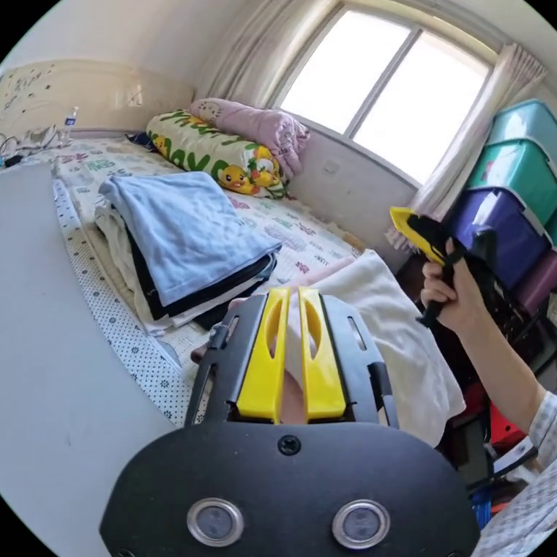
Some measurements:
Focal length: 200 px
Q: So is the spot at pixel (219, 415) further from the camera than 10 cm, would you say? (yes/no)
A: no
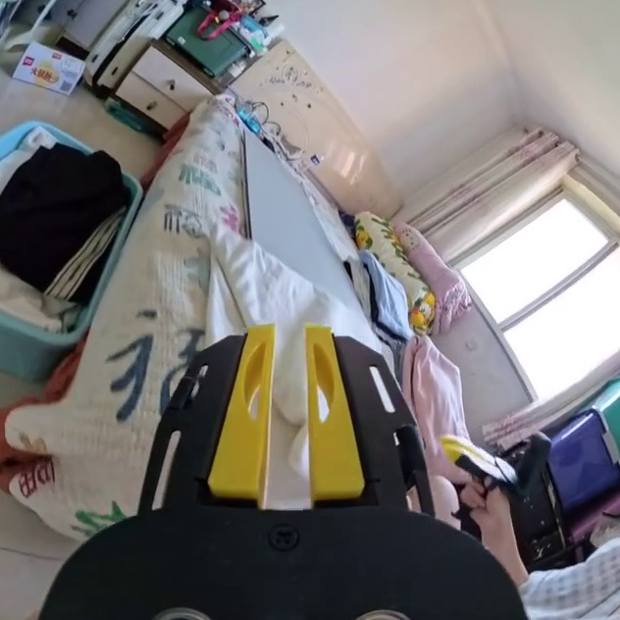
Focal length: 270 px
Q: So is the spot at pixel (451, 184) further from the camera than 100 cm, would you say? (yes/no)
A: yes
